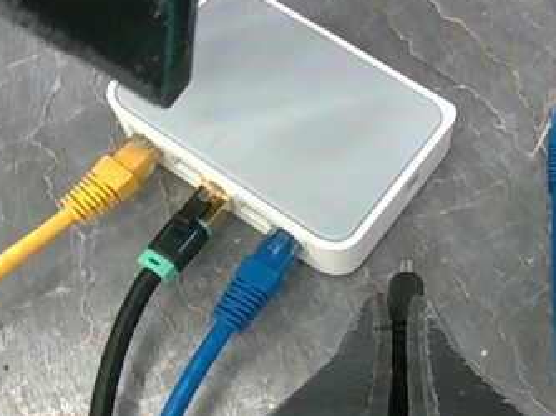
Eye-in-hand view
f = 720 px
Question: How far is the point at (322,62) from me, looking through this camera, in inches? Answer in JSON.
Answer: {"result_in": 9.9}

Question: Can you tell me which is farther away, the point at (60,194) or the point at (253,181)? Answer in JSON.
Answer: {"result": "point at (60,194)"}

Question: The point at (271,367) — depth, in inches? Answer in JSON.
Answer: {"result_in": 9.2}

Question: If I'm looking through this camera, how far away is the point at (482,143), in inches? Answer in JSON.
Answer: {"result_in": 10.2}

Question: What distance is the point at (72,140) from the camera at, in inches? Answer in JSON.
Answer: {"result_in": 11.0}

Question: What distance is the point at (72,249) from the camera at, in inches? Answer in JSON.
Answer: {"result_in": 10.3}

